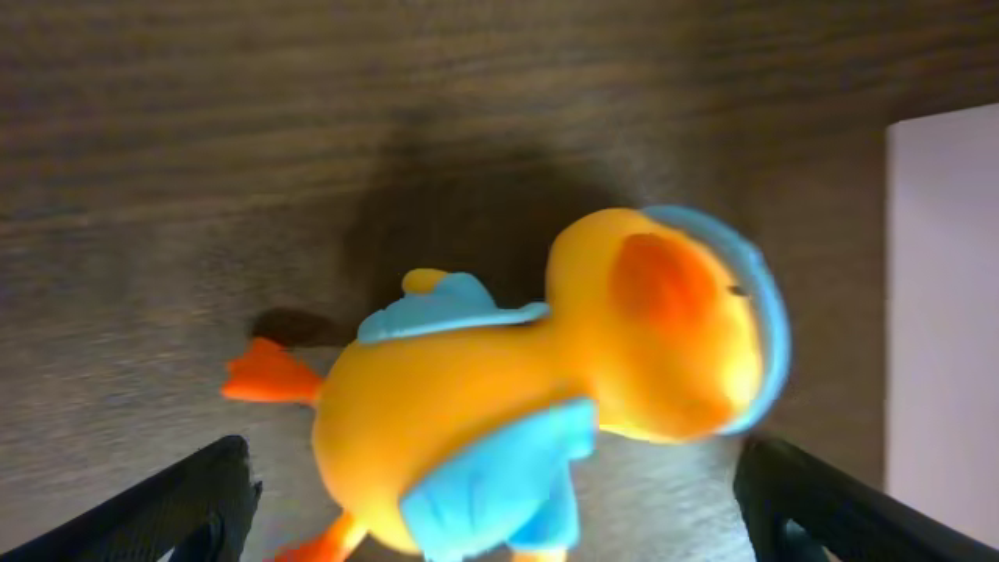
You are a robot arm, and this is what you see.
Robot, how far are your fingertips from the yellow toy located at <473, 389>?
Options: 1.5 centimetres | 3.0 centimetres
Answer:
1.5 centimetres
